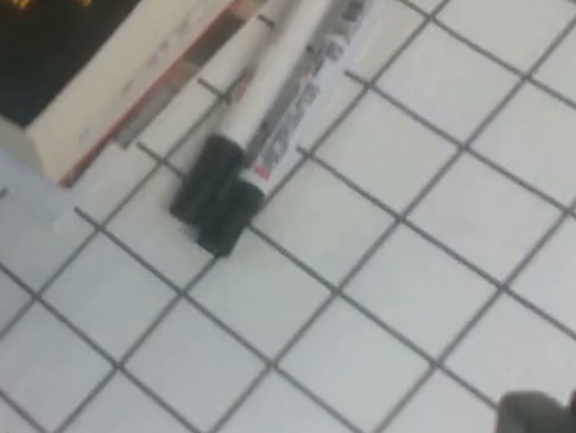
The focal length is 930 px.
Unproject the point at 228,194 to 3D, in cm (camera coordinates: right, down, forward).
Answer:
(-2.4, -0.9, 37.7)

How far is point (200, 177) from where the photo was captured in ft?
1.240

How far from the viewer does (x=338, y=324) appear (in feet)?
1.191

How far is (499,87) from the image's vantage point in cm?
39.7

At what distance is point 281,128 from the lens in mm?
393

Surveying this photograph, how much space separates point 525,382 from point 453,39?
0.486ft

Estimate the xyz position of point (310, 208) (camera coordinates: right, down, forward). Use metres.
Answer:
(0.009, -0.003, 0.386)

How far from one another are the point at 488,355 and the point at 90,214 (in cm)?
17.0

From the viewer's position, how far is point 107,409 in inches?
14.08

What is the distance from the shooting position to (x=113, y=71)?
14.34 inches

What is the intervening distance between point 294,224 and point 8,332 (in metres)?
0.126

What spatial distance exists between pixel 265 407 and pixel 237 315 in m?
0.039

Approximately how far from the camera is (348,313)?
0.366m

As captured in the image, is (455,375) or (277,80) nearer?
(455,375)

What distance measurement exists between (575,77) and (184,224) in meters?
0.168

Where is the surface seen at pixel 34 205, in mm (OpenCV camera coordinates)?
(-107, -5, 389)

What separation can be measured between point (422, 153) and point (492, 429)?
0.115 metres

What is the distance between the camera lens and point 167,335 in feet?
1.202

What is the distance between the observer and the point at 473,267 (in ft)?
1.217
